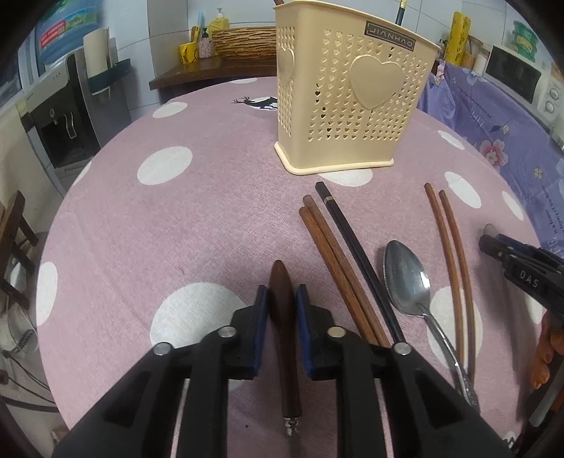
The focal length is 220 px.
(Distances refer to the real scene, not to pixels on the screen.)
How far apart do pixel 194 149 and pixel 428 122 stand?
0.469 meters

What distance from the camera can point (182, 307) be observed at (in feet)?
0.399

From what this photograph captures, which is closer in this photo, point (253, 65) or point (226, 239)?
point (226, 239)

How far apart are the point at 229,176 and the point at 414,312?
0.191 m

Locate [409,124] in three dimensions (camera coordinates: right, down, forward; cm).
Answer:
(24.2, -21.4, 31.9)

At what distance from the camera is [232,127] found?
0.831 ft

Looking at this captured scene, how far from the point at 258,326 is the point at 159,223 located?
127 mm

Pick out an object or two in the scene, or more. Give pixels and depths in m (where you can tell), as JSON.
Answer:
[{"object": "bench", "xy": [16, 237]}, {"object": "wooden-handled spoon", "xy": [284, 317], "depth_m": 0.114}, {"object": "basket", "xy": [349, 106], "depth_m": 0.147}]

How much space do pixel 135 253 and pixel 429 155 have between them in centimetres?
37.7

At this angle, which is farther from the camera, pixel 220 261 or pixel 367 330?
pixel 220 261

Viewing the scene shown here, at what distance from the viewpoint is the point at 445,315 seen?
12.1 centimetres

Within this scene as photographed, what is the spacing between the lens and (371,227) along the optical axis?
0.166m

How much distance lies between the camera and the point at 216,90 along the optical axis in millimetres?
359

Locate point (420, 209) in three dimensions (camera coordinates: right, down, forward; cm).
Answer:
(13.7, -2.7, 18.3)

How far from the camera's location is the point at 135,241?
0.147 metres

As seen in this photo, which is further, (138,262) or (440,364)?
(138,262)

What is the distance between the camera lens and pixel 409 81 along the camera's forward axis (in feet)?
0.425

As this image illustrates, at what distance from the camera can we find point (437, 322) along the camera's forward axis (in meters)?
0.116
